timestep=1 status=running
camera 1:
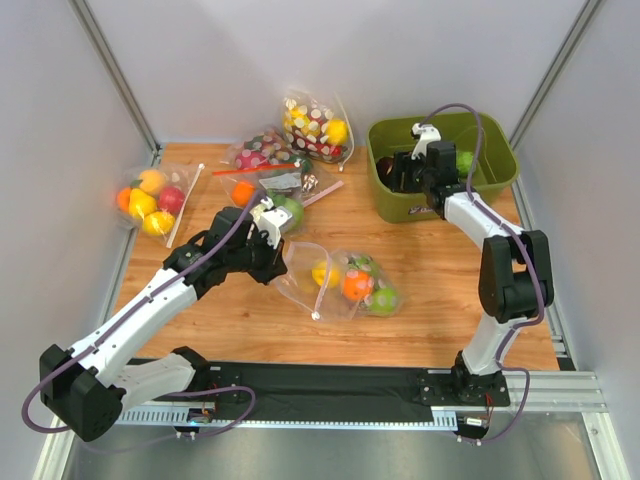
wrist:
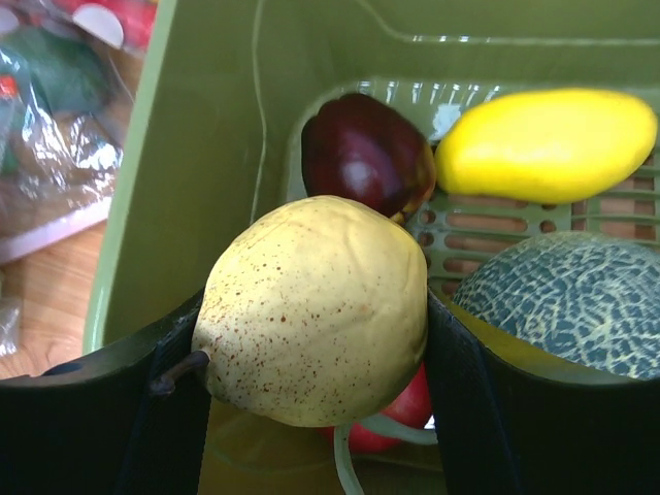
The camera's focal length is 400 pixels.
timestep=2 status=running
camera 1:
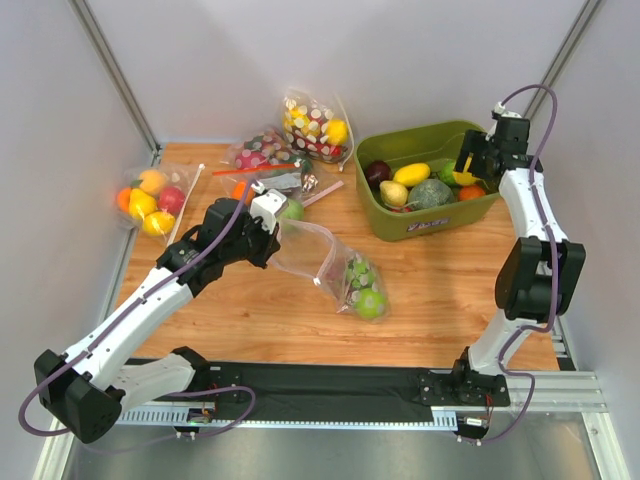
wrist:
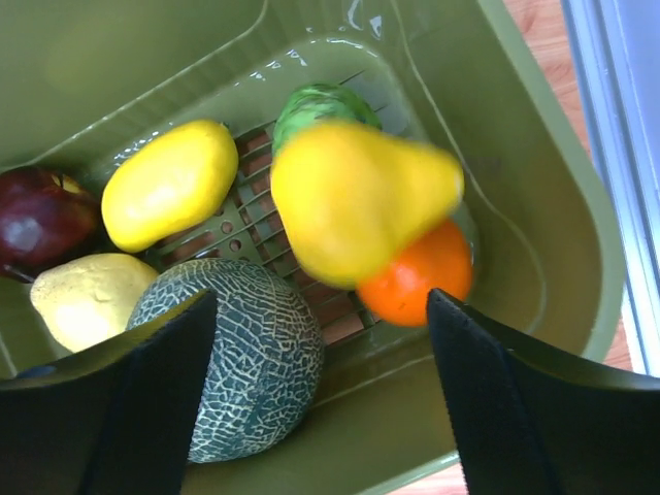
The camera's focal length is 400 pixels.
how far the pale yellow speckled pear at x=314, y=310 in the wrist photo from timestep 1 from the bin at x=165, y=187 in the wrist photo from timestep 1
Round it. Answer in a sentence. The actual distance between the pale yellow speckled pear at x=314, y=310 in the wrist photo from timestep 1 and the bin at x=165, y=187 in the wrist photo from timestep 1 is close to 9 cm.
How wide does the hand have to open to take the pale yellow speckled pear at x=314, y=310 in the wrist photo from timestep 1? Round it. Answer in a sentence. Width-wise, the pale yellow speckled pear at x=314, y=310 in the wrist photo from timestep 1 comes in at 7 cm.
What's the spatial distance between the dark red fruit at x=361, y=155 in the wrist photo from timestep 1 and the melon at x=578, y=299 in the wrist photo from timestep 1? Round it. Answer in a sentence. The distance from the dark red fruit at x=361, y=155 in the wrist photo from timestep 1 to the melon at x=578, y=299 in the wrist photo from timestep 1 is 12 cm.
